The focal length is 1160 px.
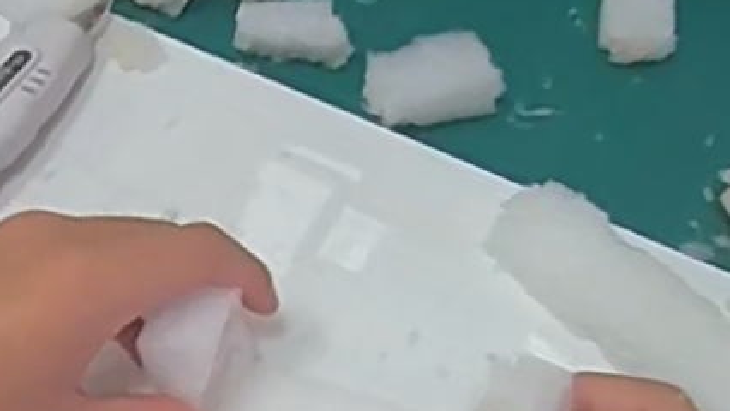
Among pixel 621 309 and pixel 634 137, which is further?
pixel 634 137

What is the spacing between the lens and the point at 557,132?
1.546ft

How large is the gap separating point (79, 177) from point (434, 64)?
145mm

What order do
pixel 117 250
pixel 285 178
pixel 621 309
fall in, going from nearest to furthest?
pixel 117 250, pixel 621 309, pixel 285 178

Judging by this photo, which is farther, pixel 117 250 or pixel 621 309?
pixel 621 309

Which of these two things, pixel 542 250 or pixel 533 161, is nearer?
pixel 542 250

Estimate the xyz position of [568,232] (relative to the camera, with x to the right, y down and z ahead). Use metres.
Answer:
(0.071, 0.009, 0.418)

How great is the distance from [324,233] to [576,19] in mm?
158

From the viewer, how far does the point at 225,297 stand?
346 mm

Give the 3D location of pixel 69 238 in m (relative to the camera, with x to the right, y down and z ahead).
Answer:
(-0.081, 0.009, 0.315)

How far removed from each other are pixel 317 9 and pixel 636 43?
0.434ft

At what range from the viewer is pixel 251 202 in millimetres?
442

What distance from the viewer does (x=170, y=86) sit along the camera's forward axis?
18.20 inches

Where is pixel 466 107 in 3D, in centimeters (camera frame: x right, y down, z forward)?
(4.0, -3.9, 46.4)

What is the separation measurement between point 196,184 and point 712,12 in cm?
23.4

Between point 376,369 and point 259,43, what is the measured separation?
152 mm

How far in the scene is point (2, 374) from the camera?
304 millimetres

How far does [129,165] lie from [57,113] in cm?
3.6

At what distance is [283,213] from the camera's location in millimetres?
440

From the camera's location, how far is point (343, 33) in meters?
0.470

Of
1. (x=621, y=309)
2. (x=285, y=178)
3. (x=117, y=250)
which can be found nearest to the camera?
(x=117, y=250)

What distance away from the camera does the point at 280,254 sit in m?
0.429

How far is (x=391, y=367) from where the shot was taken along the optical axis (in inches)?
15.62
